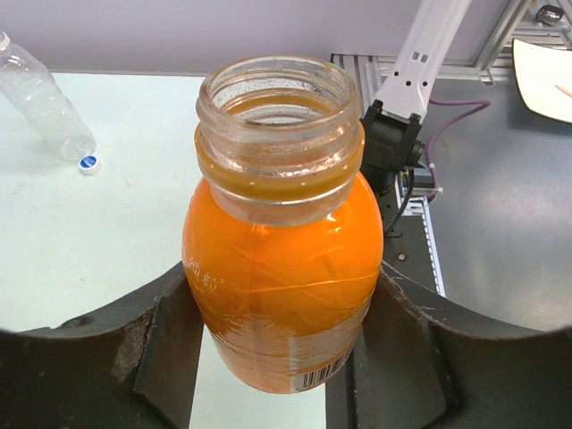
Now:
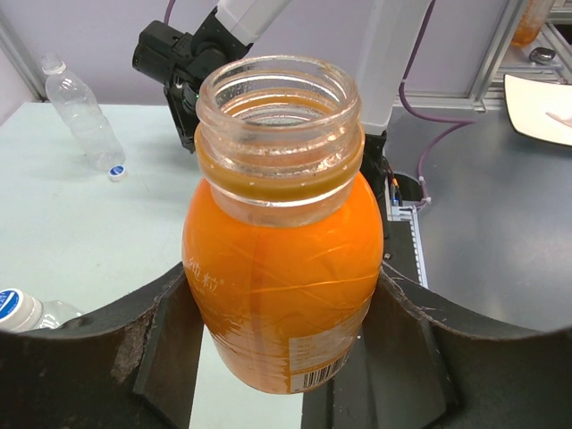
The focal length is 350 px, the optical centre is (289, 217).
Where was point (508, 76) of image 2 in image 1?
[517, 40]
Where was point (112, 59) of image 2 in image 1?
[62, 15]
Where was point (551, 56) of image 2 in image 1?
[559, 16]
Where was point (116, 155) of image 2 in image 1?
[85, 143]
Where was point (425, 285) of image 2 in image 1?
[442, 288]
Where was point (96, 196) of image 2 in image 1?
[66, 193]
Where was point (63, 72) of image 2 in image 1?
[8, 48]
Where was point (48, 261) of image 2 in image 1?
[21, 278]
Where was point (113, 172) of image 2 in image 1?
[83, 163]
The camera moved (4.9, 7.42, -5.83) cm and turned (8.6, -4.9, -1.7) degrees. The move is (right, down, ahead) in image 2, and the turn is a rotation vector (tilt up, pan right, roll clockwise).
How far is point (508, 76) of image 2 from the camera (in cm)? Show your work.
Same point in image 1: (517, 40)
Lens distortion: small
With the camera's turn undone = (517, 40) rotated by (-8.6, 4.9, 1.7) degrees = (551, 100)
Shift in x = 551 - 508 = 43 px
Pixels from centre = 551 - 289 = 262 px
Depth = (focal length * move right - pixels from centre * move ahead) / shift = (350 * 4.9 - 262 * (-5.83)) / 43 = (1715 - (-1527.46)) / 43 = 3242.46 / 43 = 75.4 cm
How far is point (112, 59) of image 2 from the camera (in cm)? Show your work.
Same point in image 1: (62, 15)
Lens distortion: small
With the camera's turn undone = (62, 15) rotated by (-8.6, 4.9, 1.7) degrees = (121, 82)
Shift in y = 82 - 59 = 23 px
Pixels from centre = 82 - 217 = -135 px
Depth = (focal length * move down - pixels from centre * move ahead) / shift = (350 * 7.42 - (-135) * (-5.83)) / 23 = (2597 - 787.05) / 23 = 1809.95 / 23 = 78.7 cm
